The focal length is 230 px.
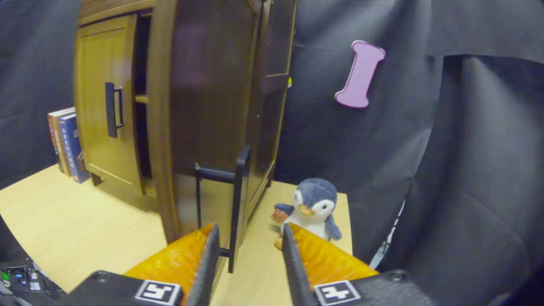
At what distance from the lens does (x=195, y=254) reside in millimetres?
106

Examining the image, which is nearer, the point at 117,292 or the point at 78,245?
the point at 117,292

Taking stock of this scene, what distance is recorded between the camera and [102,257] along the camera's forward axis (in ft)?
1.23

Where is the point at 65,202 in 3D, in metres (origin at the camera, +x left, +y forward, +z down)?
(0.636, 0.489, 0.177)

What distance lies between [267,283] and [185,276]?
0.42m

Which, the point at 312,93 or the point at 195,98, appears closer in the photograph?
the point at 195,98

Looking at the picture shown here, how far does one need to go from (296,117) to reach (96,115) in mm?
702

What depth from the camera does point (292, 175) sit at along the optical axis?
1.00m

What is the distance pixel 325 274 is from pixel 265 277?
0.43 m

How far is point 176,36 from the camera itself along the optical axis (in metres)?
0.10

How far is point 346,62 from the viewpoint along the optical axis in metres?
0.81

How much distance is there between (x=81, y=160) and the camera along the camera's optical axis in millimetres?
589

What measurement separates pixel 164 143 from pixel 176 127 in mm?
13

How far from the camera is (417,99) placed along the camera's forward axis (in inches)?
32.93

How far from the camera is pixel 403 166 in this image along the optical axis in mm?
935

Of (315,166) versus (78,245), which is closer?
(78,245)

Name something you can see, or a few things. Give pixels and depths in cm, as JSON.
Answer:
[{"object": "toy penguin", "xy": [311, 207], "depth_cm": 46.1}]

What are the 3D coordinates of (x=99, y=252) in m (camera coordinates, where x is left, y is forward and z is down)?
(0.403, 0.387, 0.273)
